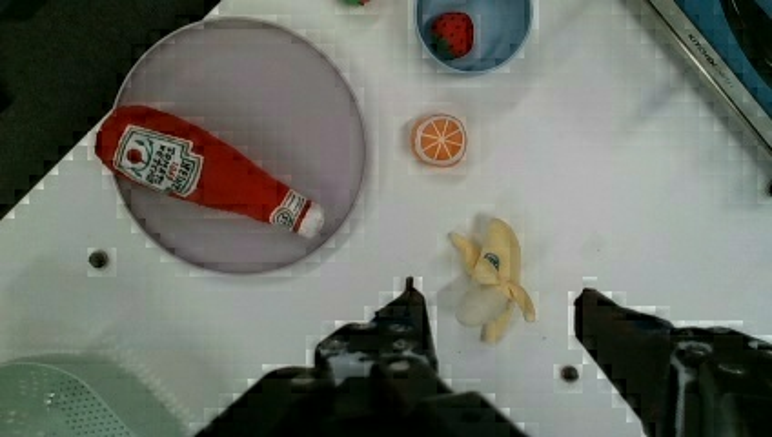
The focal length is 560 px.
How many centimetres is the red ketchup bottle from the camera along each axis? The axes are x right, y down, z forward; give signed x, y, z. -17.1, -2.9, 50.5
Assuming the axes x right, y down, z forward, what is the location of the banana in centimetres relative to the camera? 9.5, 5.8, 54.4
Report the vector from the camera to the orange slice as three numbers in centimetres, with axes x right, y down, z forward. 4.5, -7.3, 55.9
